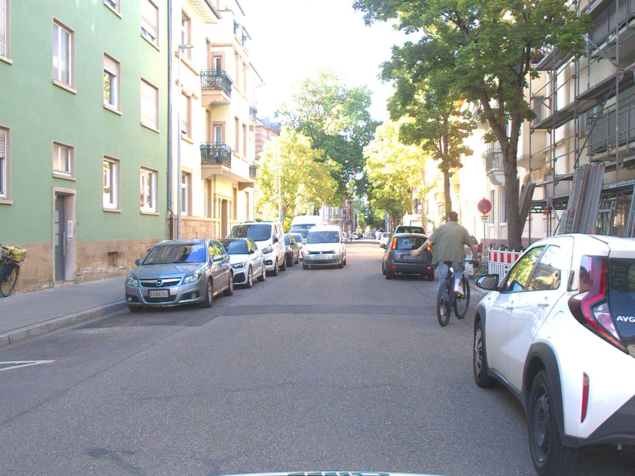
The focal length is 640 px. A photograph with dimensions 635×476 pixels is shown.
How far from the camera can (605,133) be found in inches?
683

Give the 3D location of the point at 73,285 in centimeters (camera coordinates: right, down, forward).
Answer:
(-644, 118, 1682)

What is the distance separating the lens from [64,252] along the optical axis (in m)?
17.2

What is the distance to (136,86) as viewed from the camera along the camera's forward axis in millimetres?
21729

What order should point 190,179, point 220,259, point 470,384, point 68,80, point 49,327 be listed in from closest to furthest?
1. point 470,384
2. point 49,327
3. point 220,259
4. point 68,80
5. point 190,179

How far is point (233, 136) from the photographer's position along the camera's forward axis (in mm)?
32655

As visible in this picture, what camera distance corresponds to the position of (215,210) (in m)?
33.0

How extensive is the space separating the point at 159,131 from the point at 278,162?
37.3 m

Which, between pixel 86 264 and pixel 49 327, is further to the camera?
pixel 86 264

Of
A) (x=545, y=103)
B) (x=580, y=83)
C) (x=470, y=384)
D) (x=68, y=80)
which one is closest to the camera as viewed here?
(x=470, y=384)

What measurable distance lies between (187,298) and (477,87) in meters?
11.3

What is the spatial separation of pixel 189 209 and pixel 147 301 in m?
16.3

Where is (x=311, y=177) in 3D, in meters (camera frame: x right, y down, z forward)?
(-0.60, -5.93, 65.68)

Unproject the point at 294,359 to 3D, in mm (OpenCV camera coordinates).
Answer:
(-284, 1412, 7849)

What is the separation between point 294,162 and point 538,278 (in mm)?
56352

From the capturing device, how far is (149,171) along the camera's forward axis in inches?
927

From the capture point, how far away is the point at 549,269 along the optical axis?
190 inches

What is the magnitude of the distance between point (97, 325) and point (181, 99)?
1721cm

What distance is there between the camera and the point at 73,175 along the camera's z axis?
1730cm

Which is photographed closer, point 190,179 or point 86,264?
point 86,264

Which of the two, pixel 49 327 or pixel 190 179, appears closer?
pixel 49 327

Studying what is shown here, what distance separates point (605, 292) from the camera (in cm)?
385

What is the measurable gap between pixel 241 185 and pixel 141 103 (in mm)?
16937
